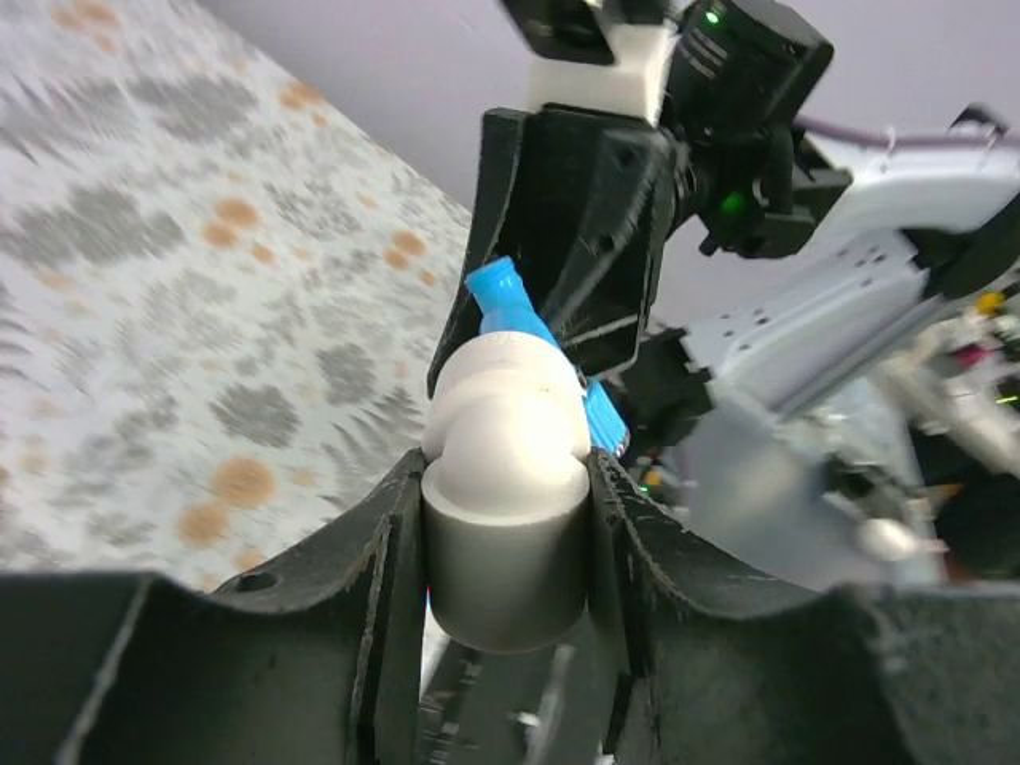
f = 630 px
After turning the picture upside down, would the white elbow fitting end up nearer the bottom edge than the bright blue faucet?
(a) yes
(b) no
b
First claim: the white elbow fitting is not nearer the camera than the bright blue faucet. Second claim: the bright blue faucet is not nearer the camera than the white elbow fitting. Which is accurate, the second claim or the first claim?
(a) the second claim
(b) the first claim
a
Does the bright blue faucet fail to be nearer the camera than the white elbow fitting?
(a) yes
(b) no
a
